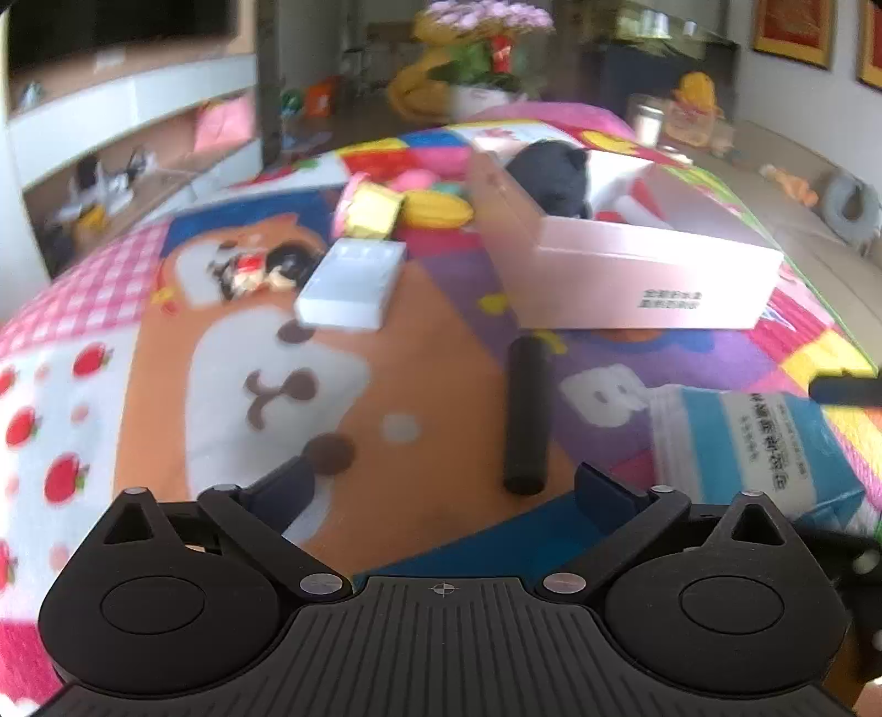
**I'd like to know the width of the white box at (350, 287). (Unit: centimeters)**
Approx. 5 centimeters

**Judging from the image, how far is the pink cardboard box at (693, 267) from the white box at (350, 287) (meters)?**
Approx. 0.20 meters

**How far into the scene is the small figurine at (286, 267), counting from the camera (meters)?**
Approx. 0.24 meters

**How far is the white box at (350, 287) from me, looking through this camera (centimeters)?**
Approx. 23 centimeters

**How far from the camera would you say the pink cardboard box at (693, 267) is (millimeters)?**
Approx. 211 millimeters

